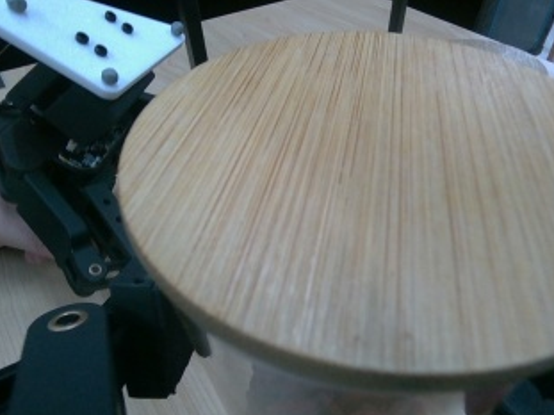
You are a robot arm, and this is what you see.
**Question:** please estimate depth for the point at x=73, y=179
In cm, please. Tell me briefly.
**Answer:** In this image, the depth of the point at x=73, y=179 is roughly 18.0cm.

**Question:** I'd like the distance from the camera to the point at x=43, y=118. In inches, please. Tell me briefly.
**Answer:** Relative to the camera, the point at x=43, y=118 sits at a depth of 6.7in.

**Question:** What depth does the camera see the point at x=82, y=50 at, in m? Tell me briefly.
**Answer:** Along the camera's viewing axis, the point at x=82, y=50 is 0.140m out.

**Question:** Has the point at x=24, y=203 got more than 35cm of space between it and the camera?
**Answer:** No

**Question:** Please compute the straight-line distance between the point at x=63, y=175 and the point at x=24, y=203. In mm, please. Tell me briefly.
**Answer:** The point at x=63, y=175 and the point at x=24, y=203 sit about 19mm from each other.

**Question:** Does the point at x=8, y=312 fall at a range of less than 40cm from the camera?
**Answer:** Yes

